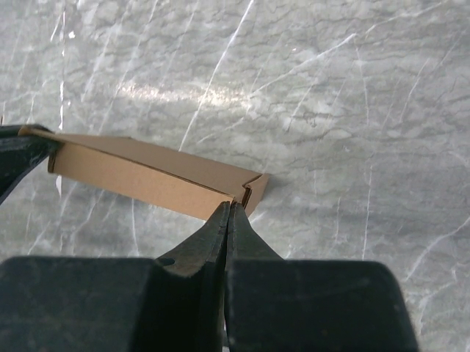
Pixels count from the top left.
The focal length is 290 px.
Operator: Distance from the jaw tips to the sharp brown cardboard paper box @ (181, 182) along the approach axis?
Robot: That'd be 0.019 m.
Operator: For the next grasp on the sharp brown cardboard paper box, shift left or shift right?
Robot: Going by the photo, left.
